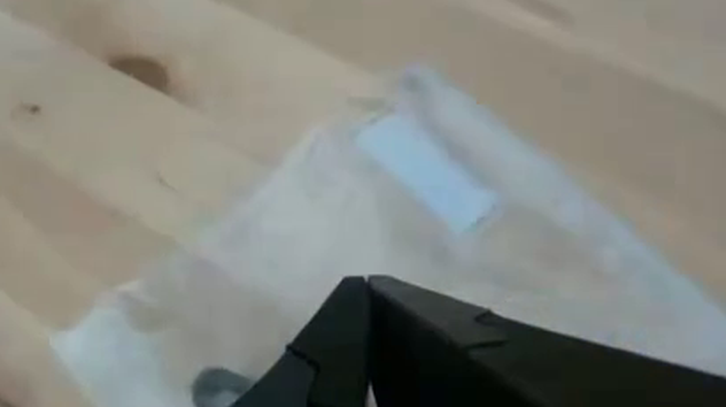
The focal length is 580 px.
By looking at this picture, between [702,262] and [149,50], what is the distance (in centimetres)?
20.3

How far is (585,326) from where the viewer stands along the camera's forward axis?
0.179 m

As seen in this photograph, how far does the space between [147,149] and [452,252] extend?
111 millimetres

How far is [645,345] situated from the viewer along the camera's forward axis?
0.177 metres

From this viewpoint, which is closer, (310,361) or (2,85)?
(310,361)

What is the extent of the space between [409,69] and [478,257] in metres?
0.073

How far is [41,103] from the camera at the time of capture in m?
0.205

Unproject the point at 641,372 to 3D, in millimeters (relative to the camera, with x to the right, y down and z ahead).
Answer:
(28, 17, 61)

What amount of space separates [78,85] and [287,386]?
18.7 cm

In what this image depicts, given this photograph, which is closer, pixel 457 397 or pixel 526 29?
pixel 457 397

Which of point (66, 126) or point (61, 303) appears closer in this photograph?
point (61, 303)

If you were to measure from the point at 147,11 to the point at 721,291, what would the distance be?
8.75 inches

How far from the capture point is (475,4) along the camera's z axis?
22.2 centimetres

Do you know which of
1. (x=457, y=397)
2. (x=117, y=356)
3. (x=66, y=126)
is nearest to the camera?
(x=457, y=397)

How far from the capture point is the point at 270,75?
0.688 ft

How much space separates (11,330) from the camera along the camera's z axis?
0.573ft

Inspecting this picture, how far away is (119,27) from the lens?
21.7 cm

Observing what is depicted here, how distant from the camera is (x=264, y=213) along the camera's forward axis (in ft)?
0.623

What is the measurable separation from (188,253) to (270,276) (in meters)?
0.028

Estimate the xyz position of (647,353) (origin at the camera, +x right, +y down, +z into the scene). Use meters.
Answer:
(0.083, 0.044, 0.176)

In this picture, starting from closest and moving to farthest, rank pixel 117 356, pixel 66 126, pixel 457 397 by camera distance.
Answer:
pixel 457 397
pixel 117 356
pixel 66 126

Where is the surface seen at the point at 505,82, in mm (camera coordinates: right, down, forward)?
(50, -43, 209)

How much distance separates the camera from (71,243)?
0.607 ft
